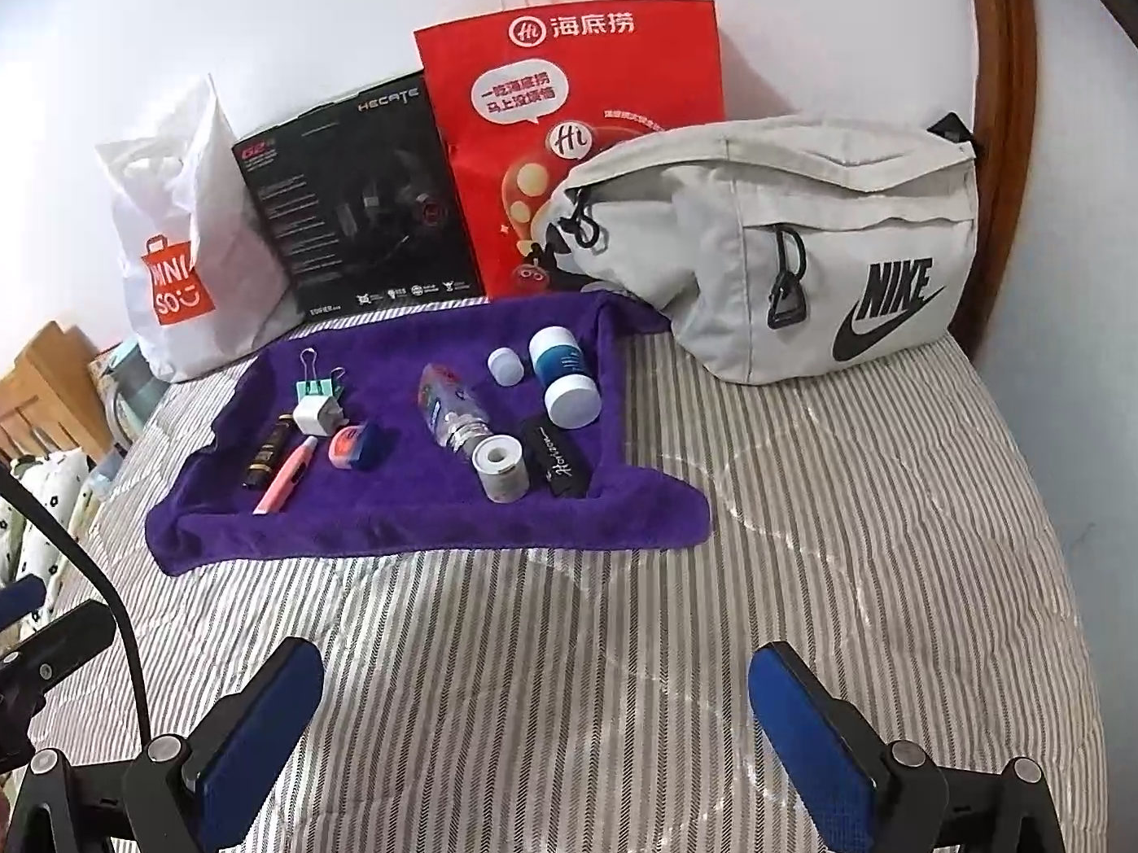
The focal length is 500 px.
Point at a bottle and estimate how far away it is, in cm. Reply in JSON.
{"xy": [456, 420], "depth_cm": 31.4}
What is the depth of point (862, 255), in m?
0.256
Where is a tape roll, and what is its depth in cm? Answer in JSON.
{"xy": [496, 461], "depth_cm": 30.1}
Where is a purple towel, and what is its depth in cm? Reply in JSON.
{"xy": [316, 519], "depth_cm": 28.4}
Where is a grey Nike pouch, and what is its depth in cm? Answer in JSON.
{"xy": [791, 247], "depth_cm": 25.0}
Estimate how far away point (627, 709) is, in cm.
22.6
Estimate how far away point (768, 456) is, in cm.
30.1
